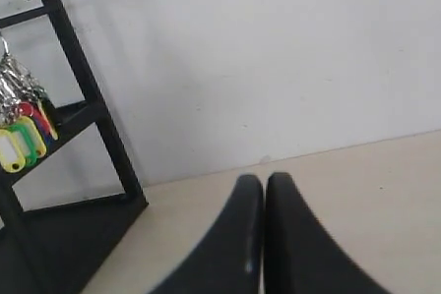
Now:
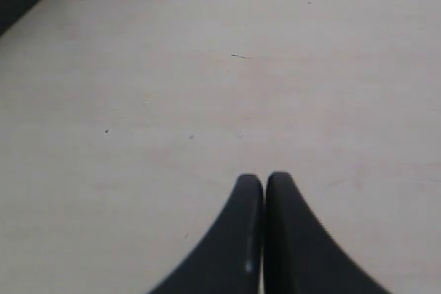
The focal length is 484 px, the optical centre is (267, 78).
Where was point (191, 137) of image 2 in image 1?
out of view
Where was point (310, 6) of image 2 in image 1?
[382, 190]
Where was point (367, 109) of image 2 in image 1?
out of view
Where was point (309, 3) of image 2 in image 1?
[381, 186]
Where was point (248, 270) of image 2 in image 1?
on the gripper
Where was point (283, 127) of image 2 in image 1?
out of view
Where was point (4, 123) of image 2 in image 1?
out of view
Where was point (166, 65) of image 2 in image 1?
hidden
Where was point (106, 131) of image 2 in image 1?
out of view
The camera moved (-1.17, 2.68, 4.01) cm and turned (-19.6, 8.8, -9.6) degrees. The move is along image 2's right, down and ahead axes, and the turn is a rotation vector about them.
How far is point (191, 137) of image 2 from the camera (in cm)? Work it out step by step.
Same point in image 1: out of view, so can't triangulate
Depth by eye ≈ 39.7 cm
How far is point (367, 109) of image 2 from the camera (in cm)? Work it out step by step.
Same point in image 1: out of view, so can't triangulate
Depth by eye ≈ 40.7 cm
